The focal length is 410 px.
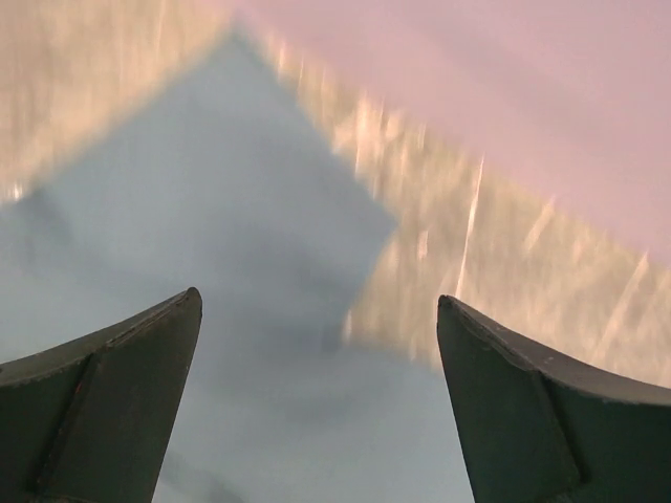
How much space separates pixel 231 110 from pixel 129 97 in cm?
6.4

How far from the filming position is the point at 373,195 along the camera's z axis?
324mm

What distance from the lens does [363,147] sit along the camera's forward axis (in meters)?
0.320

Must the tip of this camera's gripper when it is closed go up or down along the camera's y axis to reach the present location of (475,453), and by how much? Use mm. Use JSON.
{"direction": "down", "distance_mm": 35}

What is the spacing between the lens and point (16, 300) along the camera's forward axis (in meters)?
0.243

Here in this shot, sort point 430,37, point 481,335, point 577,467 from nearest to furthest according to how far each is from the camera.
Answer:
point 577,467 → point 481,335 → point 430,37

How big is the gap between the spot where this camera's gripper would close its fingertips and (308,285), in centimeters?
15.9

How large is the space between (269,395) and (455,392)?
0.201m

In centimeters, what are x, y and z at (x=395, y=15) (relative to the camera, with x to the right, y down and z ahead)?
(4.9, -18.9, 32.1)

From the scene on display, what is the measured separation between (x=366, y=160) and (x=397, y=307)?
0.120m

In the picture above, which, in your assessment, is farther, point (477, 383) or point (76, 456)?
point (477, 383)

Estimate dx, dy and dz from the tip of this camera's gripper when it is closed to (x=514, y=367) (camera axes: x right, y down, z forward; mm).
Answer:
(43, 6, -65)

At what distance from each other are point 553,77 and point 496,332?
34.6cm

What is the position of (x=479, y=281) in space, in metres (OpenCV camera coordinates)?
(0.129, 0.024, 0.362)

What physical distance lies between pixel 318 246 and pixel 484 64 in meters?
0.214

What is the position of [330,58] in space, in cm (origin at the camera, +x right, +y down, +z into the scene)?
(-0.2, -14.4, 30.0)

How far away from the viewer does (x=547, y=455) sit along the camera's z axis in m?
0.072

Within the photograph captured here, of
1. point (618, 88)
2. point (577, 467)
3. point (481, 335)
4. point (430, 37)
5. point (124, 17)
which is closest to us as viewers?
point (577, 467)

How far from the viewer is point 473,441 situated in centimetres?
11.0

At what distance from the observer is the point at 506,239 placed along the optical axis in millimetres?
372

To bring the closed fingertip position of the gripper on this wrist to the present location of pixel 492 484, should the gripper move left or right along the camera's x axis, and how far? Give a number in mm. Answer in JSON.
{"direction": "right", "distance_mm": 44}

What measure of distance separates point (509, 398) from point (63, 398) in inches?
3.51

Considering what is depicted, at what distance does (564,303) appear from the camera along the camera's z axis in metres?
0.400

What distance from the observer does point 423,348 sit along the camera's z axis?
0.344 meters

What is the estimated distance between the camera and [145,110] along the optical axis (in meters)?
0.265

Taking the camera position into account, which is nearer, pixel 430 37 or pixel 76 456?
pixel 76 456

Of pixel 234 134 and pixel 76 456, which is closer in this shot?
pixel 76 456
